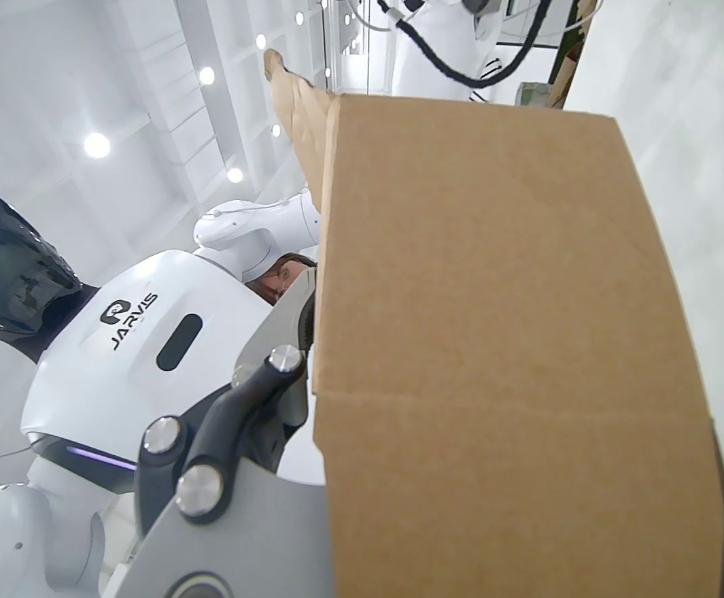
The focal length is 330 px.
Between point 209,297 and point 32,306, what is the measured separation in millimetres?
260

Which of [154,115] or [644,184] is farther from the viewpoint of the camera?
[154,115]

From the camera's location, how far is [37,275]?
39.8 cm

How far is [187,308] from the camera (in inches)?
14.19

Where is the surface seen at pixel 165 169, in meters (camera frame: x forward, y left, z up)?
(4.156, 2.749, 1.792)

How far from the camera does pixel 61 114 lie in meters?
2.961

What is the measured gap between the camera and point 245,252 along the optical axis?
517 millimetres

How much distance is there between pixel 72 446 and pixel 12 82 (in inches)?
174.12

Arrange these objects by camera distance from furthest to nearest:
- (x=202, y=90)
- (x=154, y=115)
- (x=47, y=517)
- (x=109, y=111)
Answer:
(x=202, y=90) > (x=154, y=115) > (x=109, y=111) > (x=47, y=517)

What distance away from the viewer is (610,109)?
0.350m

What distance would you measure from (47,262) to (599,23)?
81.0 centimetres

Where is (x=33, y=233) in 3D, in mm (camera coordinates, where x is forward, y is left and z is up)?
(422, 490, 94)

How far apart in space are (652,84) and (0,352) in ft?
15.054

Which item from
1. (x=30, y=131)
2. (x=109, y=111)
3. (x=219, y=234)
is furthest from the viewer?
(x=109, y=111)

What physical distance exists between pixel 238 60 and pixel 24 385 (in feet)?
16.278

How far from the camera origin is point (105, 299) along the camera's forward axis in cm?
35.2

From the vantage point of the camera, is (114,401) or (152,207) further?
(152,207)

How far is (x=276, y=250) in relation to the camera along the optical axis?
53.9 cm

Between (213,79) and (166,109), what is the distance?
2.950ft

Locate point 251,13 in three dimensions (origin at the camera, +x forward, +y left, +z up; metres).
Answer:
(4.288, 1.666, 4.333)

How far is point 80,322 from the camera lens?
33.8cm

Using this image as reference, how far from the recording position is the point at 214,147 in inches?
177.70

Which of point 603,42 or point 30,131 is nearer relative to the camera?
point 603,42
